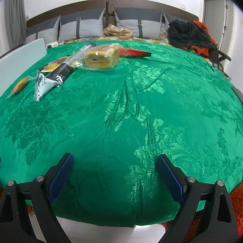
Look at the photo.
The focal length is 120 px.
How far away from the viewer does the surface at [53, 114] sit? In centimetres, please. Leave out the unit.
15.8
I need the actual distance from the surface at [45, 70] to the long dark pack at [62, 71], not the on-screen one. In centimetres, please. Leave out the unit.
7.1
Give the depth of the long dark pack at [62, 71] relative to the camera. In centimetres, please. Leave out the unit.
22.2
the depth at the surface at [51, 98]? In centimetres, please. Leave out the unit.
18.3
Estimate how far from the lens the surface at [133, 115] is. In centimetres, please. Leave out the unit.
16.1
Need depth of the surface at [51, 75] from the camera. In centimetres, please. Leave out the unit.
20.8
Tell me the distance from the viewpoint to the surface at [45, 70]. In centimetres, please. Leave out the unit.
23.6
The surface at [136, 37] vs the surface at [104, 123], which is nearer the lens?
surface at [104, 123]
